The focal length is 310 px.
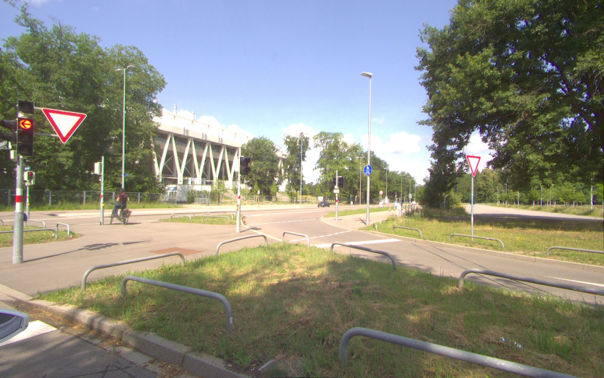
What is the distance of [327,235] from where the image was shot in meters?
13.3

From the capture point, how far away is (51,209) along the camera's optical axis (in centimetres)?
3269

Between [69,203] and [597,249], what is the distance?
4324cm

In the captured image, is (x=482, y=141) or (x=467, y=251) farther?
(x=482, y=141)

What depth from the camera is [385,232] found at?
1428 centimetres

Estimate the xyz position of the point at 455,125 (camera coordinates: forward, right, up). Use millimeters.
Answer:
(18391, 9133, 3954)

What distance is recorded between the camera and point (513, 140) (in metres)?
14.5

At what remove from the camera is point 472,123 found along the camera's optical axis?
18.3 m

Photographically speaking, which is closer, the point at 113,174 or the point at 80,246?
the point at 80,246

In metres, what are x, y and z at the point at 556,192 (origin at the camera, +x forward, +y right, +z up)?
(63.16, 51.90, 0.45)

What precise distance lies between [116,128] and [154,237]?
38.7 m

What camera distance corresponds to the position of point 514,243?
1077 centimetres

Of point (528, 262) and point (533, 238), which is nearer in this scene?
point (528, 262)

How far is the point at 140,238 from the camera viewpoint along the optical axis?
417 inches

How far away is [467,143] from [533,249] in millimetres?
9108

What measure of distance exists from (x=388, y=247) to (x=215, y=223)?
34.9ft

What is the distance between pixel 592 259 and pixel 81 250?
43.9 feet

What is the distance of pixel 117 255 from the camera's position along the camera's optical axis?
764cm

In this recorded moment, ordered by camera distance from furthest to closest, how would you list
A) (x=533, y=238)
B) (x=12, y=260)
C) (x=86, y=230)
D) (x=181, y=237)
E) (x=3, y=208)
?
(x=3, y=208), (x=86, y=230), (x=533, y=238), (x=181, y=237), (x=12, y=260)

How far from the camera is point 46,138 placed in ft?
119

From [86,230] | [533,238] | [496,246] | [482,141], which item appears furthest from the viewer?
[482,141]

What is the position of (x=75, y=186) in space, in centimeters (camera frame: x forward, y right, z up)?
(3891, -2863, 95)

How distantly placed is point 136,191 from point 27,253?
41.7 metres
